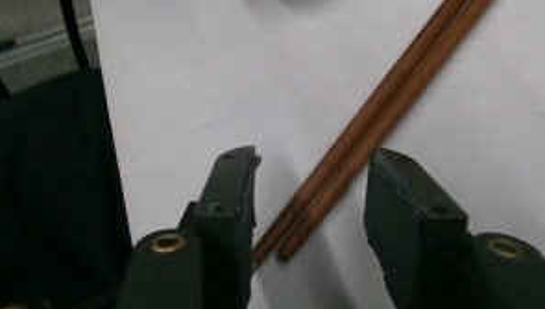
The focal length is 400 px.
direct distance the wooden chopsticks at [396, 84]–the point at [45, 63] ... 139.0 centimetres
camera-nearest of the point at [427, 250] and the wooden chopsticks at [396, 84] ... the point at [427, 250]
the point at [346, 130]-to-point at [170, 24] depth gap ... 3.9 centimetres
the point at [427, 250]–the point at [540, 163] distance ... 7.3 centimetres
